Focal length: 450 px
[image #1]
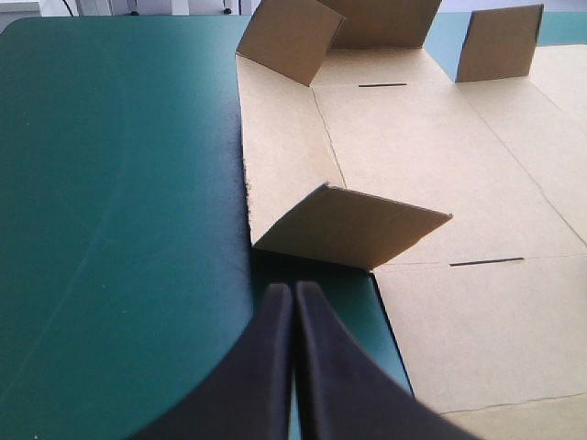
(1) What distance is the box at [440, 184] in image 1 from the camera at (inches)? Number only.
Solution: 16.3
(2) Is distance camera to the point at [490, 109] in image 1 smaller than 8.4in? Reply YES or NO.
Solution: NO.
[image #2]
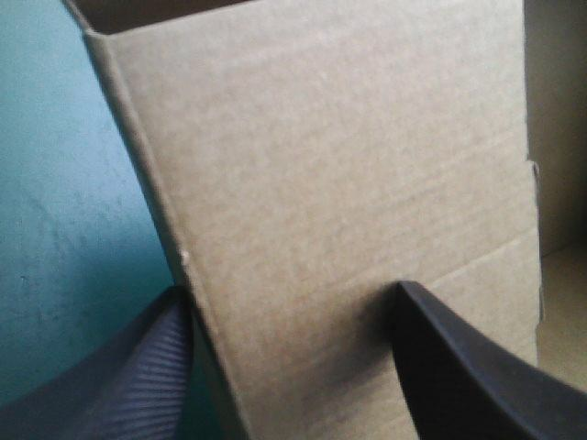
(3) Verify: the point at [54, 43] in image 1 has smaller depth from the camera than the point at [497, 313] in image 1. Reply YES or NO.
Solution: NO.
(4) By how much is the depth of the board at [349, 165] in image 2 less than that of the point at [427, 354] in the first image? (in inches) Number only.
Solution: 7.2
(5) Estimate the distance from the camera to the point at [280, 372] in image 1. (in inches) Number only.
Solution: 3.0
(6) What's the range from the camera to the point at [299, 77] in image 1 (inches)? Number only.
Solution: 20.5
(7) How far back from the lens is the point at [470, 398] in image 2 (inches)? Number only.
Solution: 2.9
